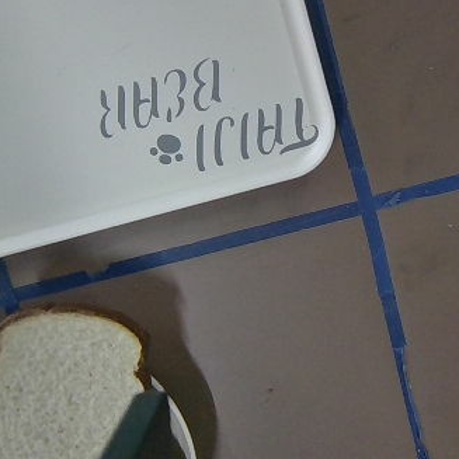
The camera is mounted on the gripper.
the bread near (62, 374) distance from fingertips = 297 mm
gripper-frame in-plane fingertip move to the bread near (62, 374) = left: 167 mm, down: 89 mm
